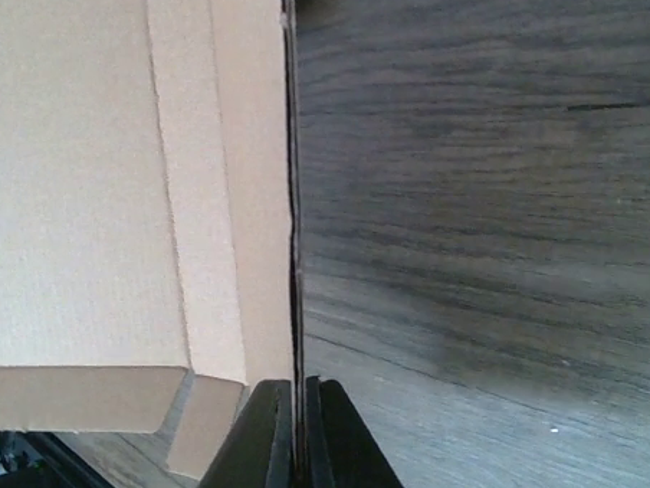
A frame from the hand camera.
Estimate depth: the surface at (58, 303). Close to 24.6 centimeters.
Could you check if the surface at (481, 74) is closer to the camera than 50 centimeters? Yes
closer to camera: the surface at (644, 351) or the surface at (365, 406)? The surface at (644, 351) sits closer.
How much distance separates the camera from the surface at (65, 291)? Its depth is about 24.4 centimeters.
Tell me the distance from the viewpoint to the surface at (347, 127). 30.3 centimeters.
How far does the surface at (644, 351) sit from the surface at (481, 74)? ~13.0 centimeters
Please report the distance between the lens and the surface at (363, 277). I'd estimate 29.6 centimeters.
